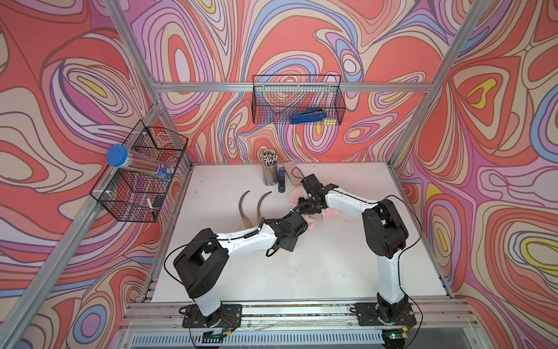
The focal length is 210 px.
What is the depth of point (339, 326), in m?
0.74
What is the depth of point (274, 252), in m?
0.76
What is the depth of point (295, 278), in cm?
84.4
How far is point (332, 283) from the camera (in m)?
0.82
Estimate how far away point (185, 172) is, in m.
1.25
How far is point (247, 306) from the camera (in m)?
0.78
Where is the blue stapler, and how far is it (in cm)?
(281, 171), 115.2 cm
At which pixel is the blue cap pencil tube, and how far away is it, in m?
(146, 164), 0.706 m
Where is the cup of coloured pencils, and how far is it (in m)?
(270, 176), 1.076 m
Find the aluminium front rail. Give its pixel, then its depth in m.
(167, 315), 0.760 m
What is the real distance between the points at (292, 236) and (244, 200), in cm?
37.7
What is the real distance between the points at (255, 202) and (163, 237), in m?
0.45
